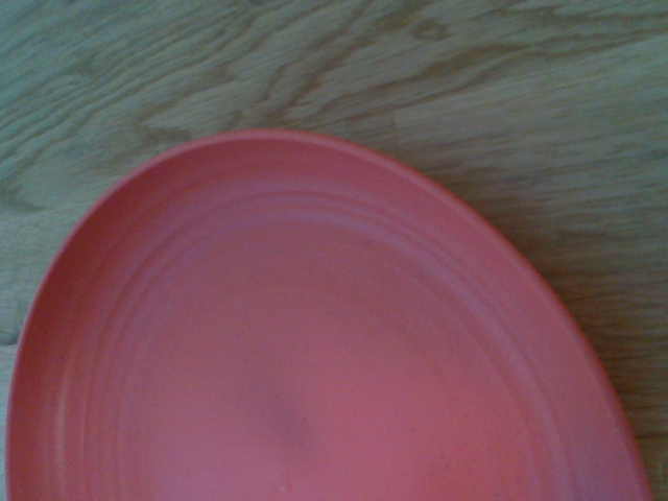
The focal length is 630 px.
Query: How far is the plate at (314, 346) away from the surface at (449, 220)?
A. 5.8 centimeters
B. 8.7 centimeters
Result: A. 5.8 centimeters
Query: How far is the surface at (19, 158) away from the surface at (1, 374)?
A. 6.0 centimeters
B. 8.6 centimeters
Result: B. 8.6 centimeters
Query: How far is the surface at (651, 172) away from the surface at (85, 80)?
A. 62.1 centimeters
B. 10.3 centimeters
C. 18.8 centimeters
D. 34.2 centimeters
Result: C. 18.8 centimeters
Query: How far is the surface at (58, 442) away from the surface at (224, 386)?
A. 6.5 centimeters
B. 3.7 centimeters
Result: A. 6.5 centimeters
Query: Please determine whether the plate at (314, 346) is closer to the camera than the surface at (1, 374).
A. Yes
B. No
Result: A. Yes
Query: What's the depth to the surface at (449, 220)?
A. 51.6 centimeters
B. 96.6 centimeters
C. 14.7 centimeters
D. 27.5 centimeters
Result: C. 14.7 centimeters
